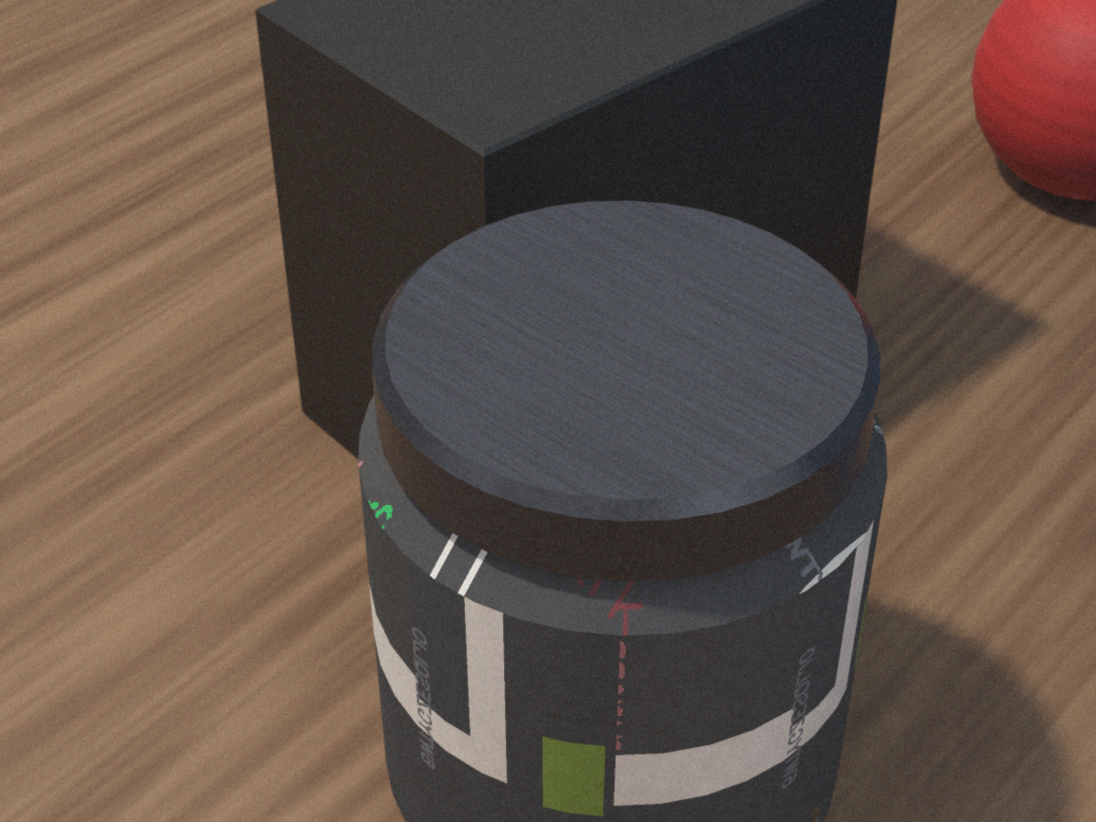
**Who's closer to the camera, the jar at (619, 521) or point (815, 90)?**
jar at (619, 521)

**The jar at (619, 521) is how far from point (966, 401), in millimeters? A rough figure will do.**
184

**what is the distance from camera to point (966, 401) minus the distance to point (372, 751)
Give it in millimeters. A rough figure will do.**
74

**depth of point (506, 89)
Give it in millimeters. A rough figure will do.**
303

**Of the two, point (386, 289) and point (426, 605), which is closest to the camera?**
point (426, 605)

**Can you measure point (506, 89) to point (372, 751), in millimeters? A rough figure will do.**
119

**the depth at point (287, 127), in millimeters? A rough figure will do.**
336

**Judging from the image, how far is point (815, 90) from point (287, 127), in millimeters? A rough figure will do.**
101

